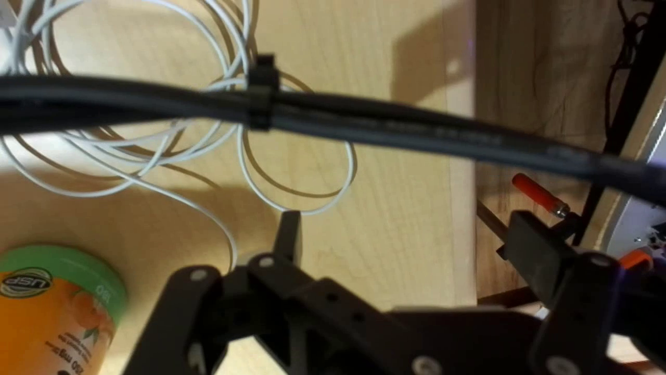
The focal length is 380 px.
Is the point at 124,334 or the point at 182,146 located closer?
the point at 182,146

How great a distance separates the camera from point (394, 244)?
30.4 cm

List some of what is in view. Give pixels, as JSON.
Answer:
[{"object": "black hose", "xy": [364, 123]}]

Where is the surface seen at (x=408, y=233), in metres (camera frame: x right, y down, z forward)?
(0.057, 0.035, 0.300)

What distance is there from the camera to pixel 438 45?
233 mm

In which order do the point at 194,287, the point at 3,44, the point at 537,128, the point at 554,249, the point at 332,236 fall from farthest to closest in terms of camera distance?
the point at 537,128 → the point at 332,236 → the point at 3,44 → the point at 554,249 → the point at 194,287

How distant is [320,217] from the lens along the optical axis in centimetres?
28.2

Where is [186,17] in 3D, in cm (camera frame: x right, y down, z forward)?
(-8.1, -9.2, 20.7)

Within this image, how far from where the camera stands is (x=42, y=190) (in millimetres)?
239

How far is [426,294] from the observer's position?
336mm

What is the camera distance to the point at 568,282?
100 millimetres

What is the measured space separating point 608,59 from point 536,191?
868 mm

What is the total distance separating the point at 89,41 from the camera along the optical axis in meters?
0.205

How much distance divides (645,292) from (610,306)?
34mm

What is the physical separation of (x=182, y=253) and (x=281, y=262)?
190 millimetres

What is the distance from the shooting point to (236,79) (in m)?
0.221

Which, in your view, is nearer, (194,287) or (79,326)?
(194,287)

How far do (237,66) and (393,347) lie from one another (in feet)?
0.618
